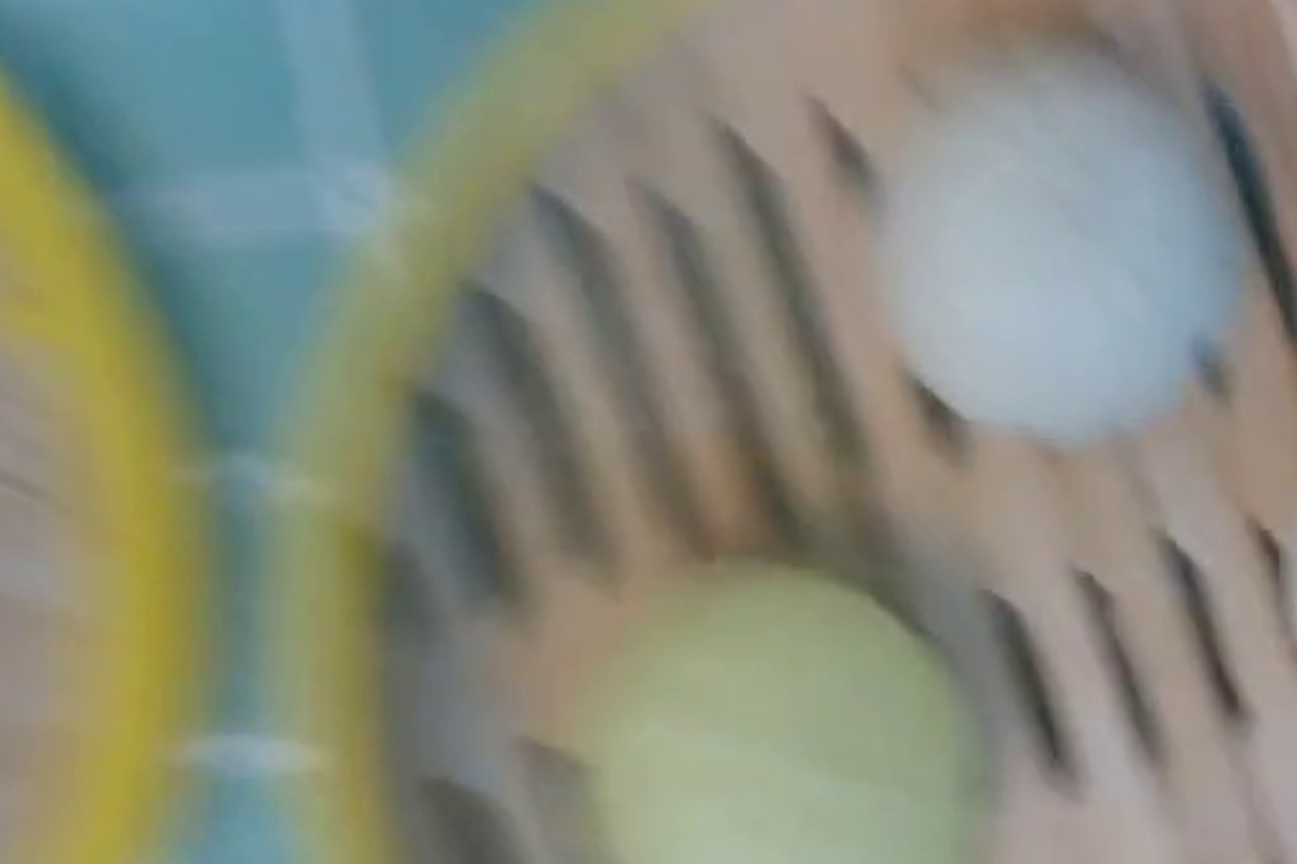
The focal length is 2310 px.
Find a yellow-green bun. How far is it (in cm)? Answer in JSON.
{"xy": [780, 739], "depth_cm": 29.9}
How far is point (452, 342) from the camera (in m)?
0.321
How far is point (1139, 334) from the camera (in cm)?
30.1
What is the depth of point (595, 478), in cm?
32.6
